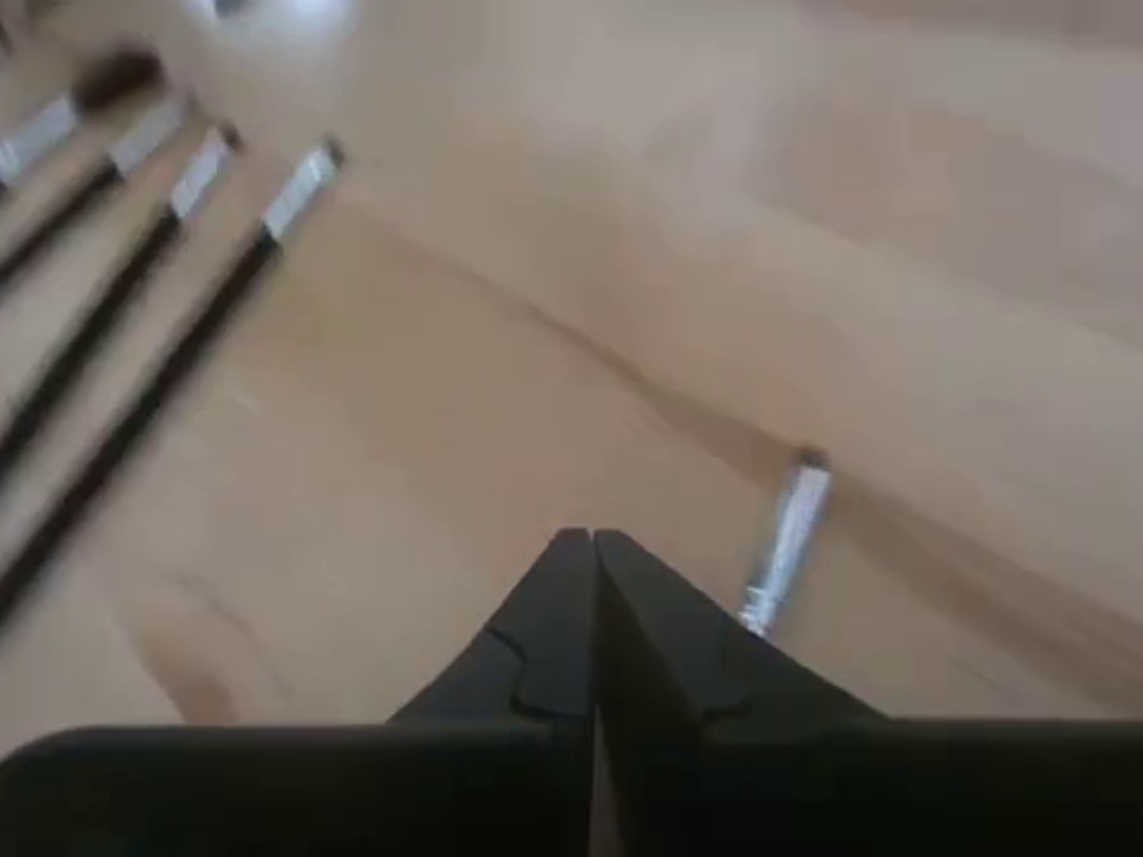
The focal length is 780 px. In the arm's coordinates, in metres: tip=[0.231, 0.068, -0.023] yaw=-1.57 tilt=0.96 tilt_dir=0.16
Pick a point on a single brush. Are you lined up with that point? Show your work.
Single brush: pixel (787, 553)
Where the gripper would land if lowered vertically: (597, 566)
Gap right in the image ≈ 0.026 m
Gap up in the image ≈ 0.000 m
Image right, in the arm's axes = (cos(yaw), sin(yaw)) = (cos(-1.57), sin(-1.57)) = (0.001, -1.000)
Image up, in the arm's axes = (-sin(yaw), cos(yaw)) = (1.000, 0.001)
Move = gap right * image right + gap up * image up = 0.026 * (0.001, -1.000) + 0.000 * (1.000, 0.001) = (0.000, -0.026) m
Goal = tip + move = (0.231, 0.068) + (0.000, -0.026) = (0.231, 0.042) m
Length of the move = sqrt(0.000^2 + (-0.026)^2) = 0.026 m
Lined up (within 0.02 m)? 0.026 >= 0.02, so no
